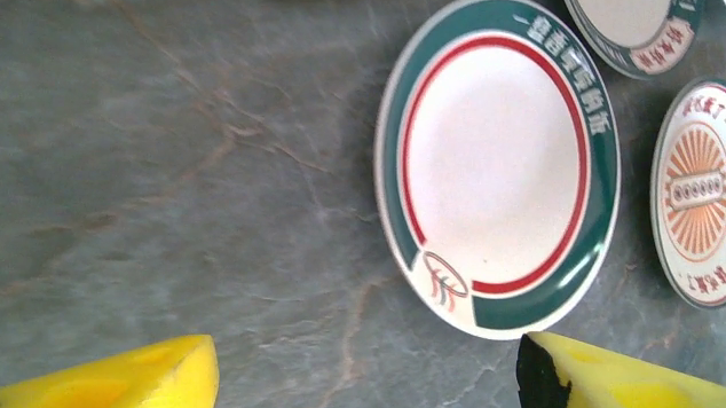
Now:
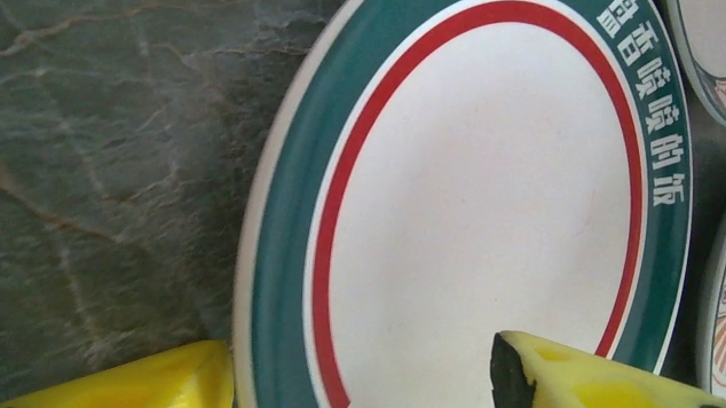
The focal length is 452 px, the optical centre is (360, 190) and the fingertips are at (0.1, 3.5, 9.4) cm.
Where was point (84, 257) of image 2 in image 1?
[313, 178]
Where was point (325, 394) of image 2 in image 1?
[415, 232]
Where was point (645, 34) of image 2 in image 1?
[559, 37]
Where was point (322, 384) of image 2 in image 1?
[412, 227]
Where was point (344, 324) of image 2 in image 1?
[419, 200]
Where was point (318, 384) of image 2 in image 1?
[411, 227]
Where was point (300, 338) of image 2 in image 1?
[400, 205]
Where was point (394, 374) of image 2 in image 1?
[446, 229]
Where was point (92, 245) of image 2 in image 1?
[315, 173]
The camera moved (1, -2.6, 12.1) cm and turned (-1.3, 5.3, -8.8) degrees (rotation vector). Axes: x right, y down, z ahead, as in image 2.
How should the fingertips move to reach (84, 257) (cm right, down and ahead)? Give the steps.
In image 1: (313, 178)
Lens distortion: small
Corrected for the turn = (313, 178) rotated by (1.3, -5.3, 8.8) degrees = (274, 157)
Shift in x = 274 - 84 = 190 px
Pixels from centre = 274 - 360 = -86 px
Depth = (focal length * move right - pixels from centre * move ahead) / shift = (452 * 1 - (-86) * 12.1) / 190 = (452 - (-1040.6)) / 190 = 1492.6 / 190 = 7.9 cm
Right of the camera = (x - centre x) * depth / focal length = (84 - 360) * 7.9 / 452 = -4.8 cm
Down from the camera = (y - centre y) * depth / focal length = (257 - 190) * 7.9 / 452 = 1.2 cm
Offset = (right, down, depth) - fingertips = (-4.8, 1.2, 7.9) - (0.1, 3.5, 9.4) = (-4.9, -2.3, -1.5) cm
Between the fingers? no
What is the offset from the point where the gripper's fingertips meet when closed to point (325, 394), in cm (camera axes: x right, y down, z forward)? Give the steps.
In image 1: (415, 232)
Lens distortion: small
Corrected for the turn = (415, 232) rotated by (1.3, -5.3, 8.8) degrees = (367, 226)
Shift in y = 226 - 394 = -168 px
Pixels from centre = 226 - 190 = 36 px
Depth = (focal length * move down - pixels from centre * move ahead) / shift = (452 * (-2.6) - 36 * 12.1) / (-168) = (-1175.2 - 435.6) / (-168) = -1610.8 / (-168) = 9.6 cm
Right of the camera = (x - centre x) * depth / focal length = (325 - 360) * 9.6 / 452 = -0.7 cm
Down from the camera = (y - centre y) * depth / focal length = (394 - 190) * 9.6 / 452 = 4.3 cm
Offset = (right, down, depth) - fingertips = (-0.7, 4.3, 9.6) - (0.1, 3.5, 9.4) = (-0.8, 0.8, 0.2) cm
Between the fingers? yes
